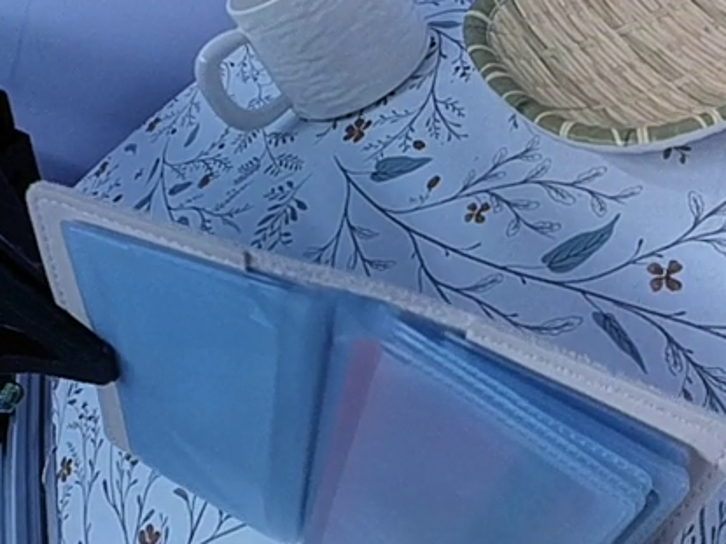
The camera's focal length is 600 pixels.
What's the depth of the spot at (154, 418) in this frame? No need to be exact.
~0.16 metres
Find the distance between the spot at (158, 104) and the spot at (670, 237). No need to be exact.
~0.51 metres
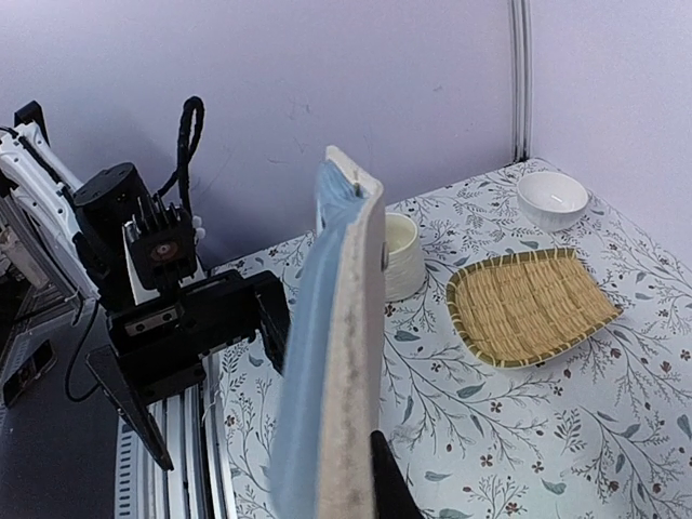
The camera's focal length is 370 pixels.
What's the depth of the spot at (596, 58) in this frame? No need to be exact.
~0.45 metres
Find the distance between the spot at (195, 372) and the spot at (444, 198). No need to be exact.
~0.54 metres
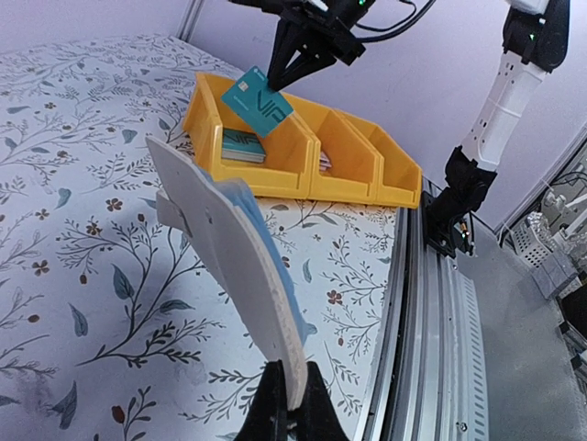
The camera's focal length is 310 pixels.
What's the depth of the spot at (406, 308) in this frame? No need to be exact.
~0.34 metres
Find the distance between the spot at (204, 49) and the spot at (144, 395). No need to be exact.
~0.86 metres
